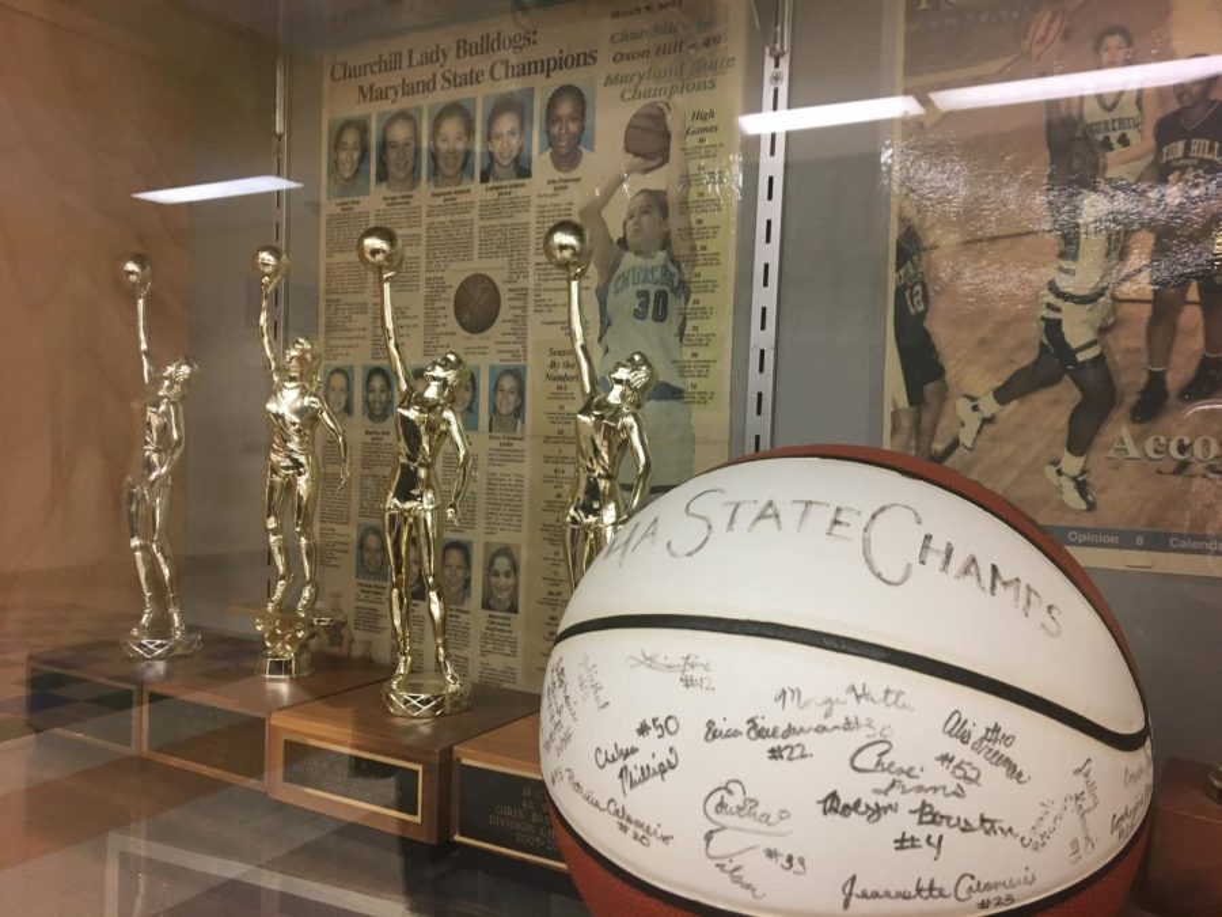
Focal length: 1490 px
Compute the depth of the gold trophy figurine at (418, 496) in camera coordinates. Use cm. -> 76.9
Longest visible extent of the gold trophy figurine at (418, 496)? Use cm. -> 25.0
